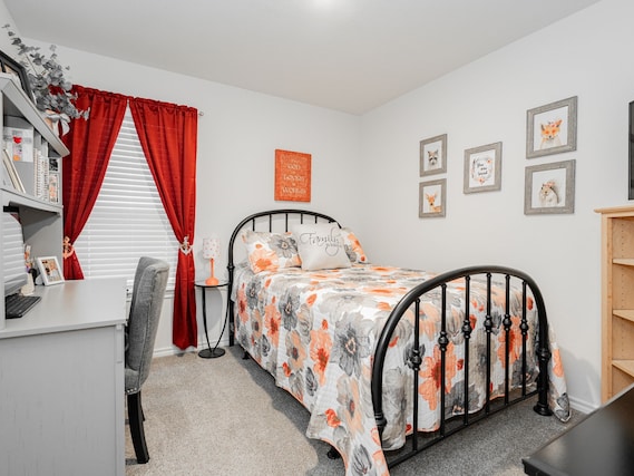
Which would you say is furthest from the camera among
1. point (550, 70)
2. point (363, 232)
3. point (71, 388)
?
point (363, 232)

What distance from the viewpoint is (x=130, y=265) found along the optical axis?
9.08ft

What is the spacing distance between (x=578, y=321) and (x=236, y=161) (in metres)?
2.92

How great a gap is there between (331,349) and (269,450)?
24.6 inches

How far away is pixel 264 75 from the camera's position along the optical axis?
2.97 m

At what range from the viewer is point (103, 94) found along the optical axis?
8.37ft

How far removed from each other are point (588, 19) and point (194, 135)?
113 inches

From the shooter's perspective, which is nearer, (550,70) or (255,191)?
(550,70)

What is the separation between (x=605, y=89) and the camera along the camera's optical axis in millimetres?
2016

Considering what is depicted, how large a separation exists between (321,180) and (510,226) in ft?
6.35

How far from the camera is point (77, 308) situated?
133 centimetres

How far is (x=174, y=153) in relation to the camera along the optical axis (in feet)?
9.24

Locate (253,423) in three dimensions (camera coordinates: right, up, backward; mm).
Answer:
(-361, -1047, -1897)

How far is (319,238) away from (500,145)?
1.56 m

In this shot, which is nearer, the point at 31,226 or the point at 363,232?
the point at 31,226

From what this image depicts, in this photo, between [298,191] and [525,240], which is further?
[298,191]

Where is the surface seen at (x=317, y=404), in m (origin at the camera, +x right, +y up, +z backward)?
(0.00, -0.75, -1.53)

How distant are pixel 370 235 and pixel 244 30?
2.32 meters

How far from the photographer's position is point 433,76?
2997 mm

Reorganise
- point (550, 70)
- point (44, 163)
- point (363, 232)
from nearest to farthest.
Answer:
point (44, 163)
point (550, 70)
point (363, 232)

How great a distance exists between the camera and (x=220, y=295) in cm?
314

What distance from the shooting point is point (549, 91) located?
7.47 ft

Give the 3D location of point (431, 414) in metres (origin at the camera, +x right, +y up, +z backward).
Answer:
(0.50, -0.77, -1.48)
